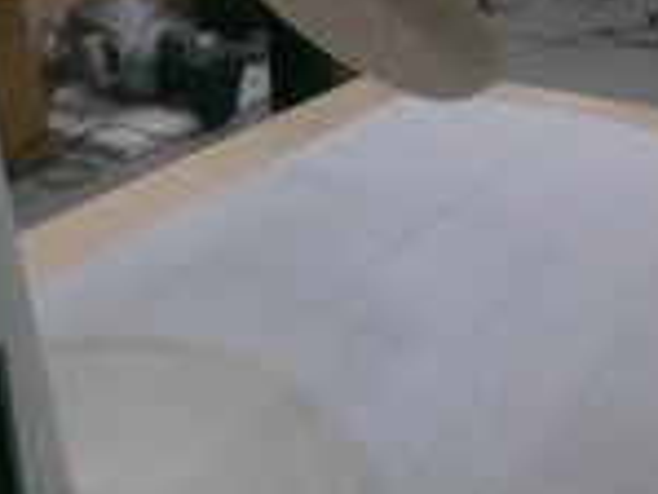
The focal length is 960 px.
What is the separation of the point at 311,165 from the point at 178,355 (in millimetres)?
239

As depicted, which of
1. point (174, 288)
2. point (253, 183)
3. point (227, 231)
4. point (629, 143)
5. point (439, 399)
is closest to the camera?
point (439, 399)

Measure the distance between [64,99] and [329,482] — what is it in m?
2.667

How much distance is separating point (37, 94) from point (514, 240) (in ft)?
7.070

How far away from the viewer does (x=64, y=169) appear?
2.452 m

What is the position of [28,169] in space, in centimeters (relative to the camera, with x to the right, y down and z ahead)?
(-73.9, -18.5, 244.9)

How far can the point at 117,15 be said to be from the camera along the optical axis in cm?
279.4

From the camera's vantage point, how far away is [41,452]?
11.86 inches

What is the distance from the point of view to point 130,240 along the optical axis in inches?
20.45

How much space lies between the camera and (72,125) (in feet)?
8.701

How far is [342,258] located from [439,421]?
0.485 ft

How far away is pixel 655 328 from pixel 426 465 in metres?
0.145

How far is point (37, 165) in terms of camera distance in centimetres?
246.9

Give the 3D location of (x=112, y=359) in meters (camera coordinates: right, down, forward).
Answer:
(-0.087, 0.046, 0.393)

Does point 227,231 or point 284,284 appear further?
point 227,231

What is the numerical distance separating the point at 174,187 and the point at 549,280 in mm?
241

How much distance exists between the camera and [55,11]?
10.419 ft

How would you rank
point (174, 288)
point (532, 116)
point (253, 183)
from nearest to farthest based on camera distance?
point (174, 288)
point (253, 183)
point (532, 116)

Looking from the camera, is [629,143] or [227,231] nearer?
[227,231]

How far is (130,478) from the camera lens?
32.6 cm

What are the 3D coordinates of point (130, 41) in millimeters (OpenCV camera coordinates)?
(-545, -562, 2757)

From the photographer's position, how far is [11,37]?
237.6cm

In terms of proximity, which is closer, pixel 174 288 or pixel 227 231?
pixel 174 288
